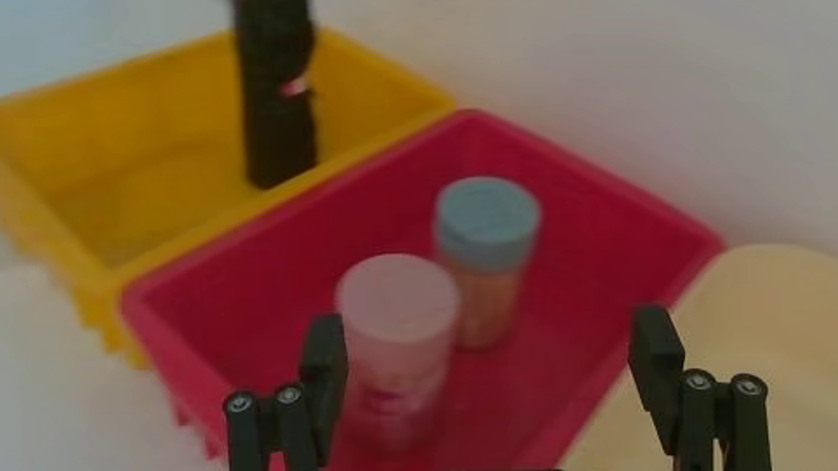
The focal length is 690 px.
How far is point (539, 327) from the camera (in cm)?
38.5
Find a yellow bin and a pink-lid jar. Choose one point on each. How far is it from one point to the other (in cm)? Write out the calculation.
Yellow bin: at (110, 171), depth ≈ 45.4 cm
Pink-lid jar: at (395, 301), depth ≈ 28.2 cm
Gap across the image ≈ 21.2 cm
Depth gap = 45.4 - 28.2 = 17.2 cm
Distance = sqrt(gap across the image^2 + depth gap^2) = sqrt(21.2^2 + 17.2^2) = 27.3 cm
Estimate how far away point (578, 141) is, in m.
0.472
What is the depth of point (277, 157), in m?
0.440
